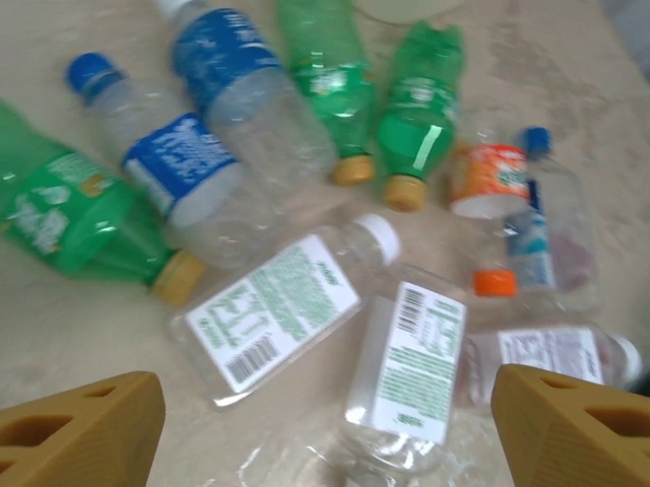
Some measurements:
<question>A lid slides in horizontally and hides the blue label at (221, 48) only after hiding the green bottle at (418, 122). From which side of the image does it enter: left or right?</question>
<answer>Right.</answer>
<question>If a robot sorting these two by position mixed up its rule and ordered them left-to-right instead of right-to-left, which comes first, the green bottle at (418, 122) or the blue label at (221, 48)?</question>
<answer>The blue label.</answer>
